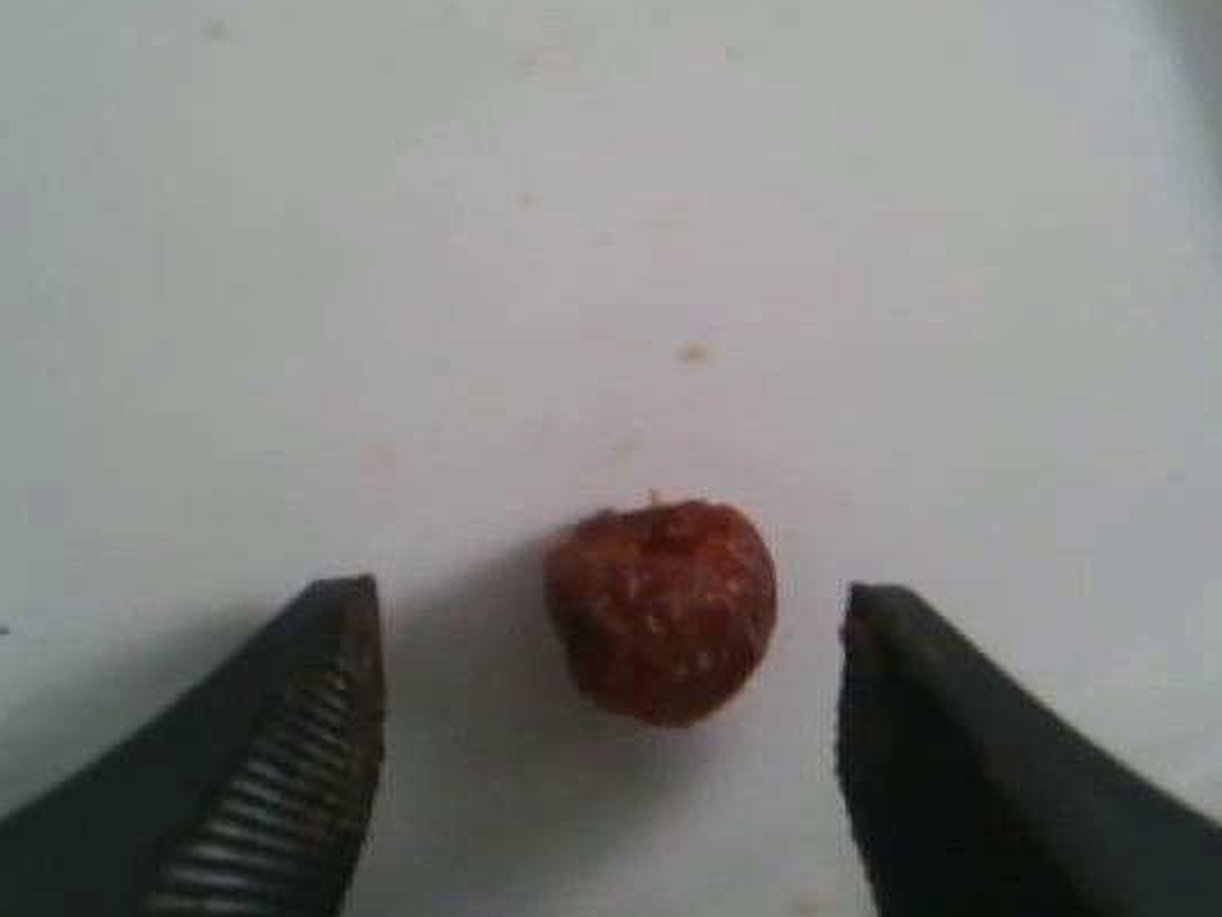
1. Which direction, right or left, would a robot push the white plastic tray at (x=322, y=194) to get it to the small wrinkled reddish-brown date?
right
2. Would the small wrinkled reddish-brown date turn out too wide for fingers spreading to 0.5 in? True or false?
true
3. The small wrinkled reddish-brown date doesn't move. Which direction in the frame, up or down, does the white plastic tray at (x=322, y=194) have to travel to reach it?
down
